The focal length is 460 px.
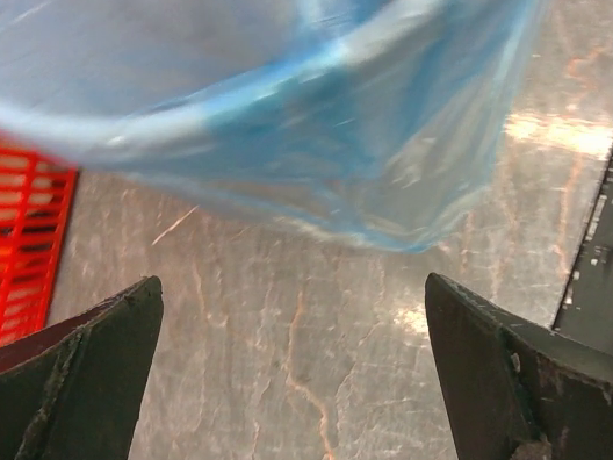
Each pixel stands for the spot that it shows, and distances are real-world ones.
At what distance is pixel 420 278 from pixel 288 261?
108 millimetres

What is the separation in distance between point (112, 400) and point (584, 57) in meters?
0.353

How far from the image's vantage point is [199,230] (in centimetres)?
40.7

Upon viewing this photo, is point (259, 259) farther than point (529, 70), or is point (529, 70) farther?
point (259, 259)

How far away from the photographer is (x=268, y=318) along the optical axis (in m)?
0.386

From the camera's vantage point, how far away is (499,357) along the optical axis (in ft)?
0.313

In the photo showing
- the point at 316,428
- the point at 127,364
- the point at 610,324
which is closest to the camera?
the point at 127,364

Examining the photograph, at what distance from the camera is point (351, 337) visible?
1.197 feet

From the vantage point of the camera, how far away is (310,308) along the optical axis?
0.375 m

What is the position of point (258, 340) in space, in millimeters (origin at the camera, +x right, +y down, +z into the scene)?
(-41, 95, 390)

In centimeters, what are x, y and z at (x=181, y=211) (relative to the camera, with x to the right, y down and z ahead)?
(-11.4, -1.6, 41.2)

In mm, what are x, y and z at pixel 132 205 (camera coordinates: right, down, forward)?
(-165, -24, 429)

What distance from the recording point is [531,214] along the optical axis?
1.065ft

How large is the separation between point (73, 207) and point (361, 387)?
0.327m

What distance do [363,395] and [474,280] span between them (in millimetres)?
125

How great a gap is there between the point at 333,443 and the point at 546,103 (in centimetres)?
30.5

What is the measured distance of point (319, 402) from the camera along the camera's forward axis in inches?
14.69

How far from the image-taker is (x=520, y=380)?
0.087 metres

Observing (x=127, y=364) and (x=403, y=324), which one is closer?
(x=127, y=364)

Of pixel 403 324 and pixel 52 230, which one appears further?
pixel 52 230

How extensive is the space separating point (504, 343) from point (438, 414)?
28.2cm

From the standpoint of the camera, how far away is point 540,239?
32.3 centimetres

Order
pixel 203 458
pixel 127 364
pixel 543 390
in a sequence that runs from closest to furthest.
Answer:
1. pixel 543 390
2. pixel 127 364
3. pixel 203 458
